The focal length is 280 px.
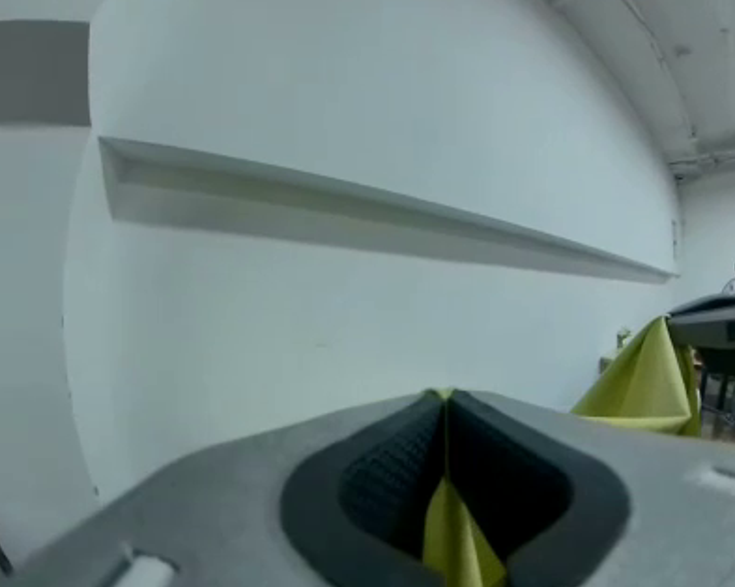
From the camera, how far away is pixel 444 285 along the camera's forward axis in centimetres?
96.9

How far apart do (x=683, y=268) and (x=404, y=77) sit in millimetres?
4547

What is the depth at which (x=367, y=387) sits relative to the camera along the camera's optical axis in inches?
34.96

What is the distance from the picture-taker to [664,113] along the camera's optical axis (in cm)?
134.5

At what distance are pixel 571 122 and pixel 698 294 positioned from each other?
3.68 metres

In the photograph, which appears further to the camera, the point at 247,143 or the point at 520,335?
the point at 520,335

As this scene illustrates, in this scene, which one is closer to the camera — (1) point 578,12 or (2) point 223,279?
(2) point 223,279

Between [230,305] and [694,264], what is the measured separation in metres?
4.94

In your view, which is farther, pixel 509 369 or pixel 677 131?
pixel 677 131

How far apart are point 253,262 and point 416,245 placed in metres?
0.49

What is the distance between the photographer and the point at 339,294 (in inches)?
32.78

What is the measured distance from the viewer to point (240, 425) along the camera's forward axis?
0.75 m

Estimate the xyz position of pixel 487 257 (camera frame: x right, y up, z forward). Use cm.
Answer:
(46.8, 14.1, 103.8)

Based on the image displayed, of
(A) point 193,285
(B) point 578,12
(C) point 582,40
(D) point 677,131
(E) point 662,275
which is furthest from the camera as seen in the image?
(E) point 662,275

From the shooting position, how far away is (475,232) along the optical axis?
1.00 meters

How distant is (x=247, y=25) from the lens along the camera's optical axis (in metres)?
0.51

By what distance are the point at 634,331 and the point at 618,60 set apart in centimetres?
236.8

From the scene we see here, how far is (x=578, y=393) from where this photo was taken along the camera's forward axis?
1.43 m

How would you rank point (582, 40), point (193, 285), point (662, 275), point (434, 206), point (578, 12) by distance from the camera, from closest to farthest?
point (193, 285)
point (434, 206)
point (578, 12)
point (582, 40)
point (662, 275)

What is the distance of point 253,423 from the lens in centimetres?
76.6

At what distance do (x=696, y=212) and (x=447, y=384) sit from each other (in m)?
4.50

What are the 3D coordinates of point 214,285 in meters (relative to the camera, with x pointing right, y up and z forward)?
(-0.386, 0.015, 0.708)

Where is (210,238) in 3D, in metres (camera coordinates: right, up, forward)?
(-0.397, 0.128, 0.693)
